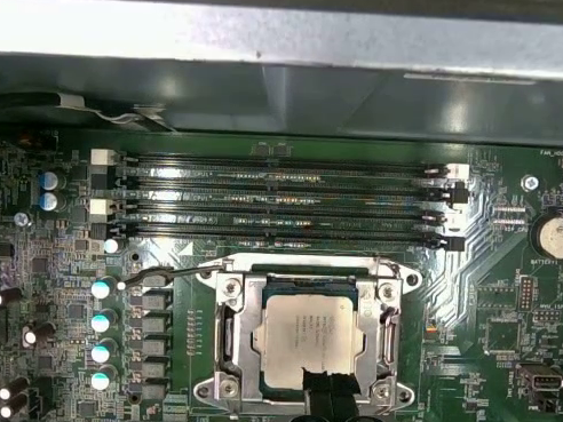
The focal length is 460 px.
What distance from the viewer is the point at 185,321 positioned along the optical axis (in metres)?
0.212

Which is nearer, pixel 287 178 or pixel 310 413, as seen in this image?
pixel 310 413

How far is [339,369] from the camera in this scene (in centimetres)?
20.2

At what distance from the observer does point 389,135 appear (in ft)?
0.631

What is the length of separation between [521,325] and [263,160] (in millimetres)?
145

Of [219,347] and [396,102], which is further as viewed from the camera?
[219,347]

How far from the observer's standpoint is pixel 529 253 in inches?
8.21

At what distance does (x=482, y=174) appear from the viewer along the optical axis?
0.678 feet

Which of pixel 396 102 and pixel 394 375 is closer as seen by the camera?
pixel 396 102

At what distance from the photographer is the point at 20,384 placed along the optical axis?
20.8cm

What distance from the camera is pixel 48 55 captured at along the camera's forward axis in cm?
5.8

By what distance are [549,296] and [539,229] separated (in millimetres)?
35

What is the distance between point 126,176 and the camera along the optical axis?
20.0 centimetres

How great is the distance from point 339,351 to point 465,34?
0.560 ft

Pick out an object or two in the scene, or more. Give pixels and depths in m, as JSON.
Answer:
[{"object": "cpu", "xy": [303, 329], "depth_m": 0.203}, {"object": "motherboard socket", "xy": [230, 334], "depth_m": 0.206}]

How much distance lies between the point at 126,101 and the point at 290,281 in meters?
0.101

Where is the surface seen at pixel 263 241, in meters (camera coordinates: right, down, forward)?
(-0.008, 0.014, 0.208)

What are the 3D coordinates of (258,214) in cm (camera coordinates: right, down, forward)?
(-1.0, 0.2, 20.7)
